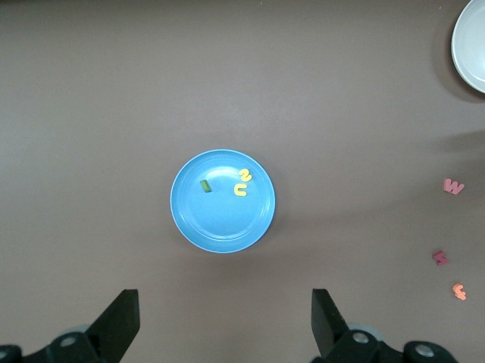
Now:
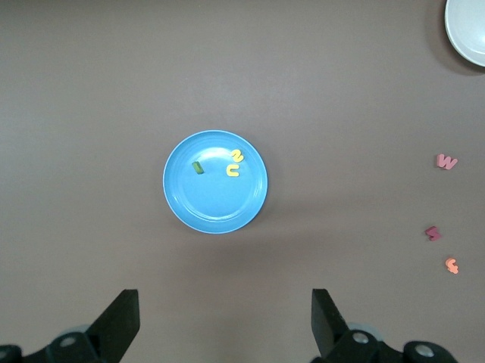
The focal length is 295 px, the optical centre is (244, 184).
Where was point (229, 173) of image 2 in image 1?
[236, 192]
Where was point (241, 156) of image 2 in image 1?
[249, 176]
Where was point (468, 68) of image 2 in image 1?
[474, 95]
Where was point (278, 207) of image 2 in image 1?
[285, 228]
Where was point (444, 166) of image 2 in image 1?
[451, 191]
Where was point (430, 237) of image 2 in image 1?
[437, 262]
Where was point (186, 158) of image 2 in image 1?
[194, 176]
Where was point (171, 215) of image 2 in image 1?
[177, 232]
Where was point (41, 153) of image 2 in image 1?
[49, 166]
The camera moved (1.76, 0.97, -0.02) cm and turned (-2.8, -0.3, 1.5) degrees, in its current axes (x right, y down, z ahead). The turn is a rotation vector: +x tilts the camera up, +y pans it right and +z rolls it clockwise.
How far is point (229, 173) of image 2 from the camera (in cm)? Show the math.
Same point in image 1: (236, 192)
Lens distortion: small
Corrected for the turn = (236, 192) rotated by (2.8, 0.3, -1.5) degrees = (238, 178)
Shift in x = 238 - 229 = 9 px, too small to triangulate
Depth by eye ≈ 56.3 cm
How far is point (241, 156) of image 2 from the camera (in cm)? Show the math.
Same point in image 1: (249, 176)
Lens distortion: small
Corrected for the turn = (249, 176) rotated by (2.8, 0.3, -1.5) degrees = (250, 161)
Shift in x = 250 - 241 = 9 px, too small to triangulate
Depth by eye ≈ 55.8 cm
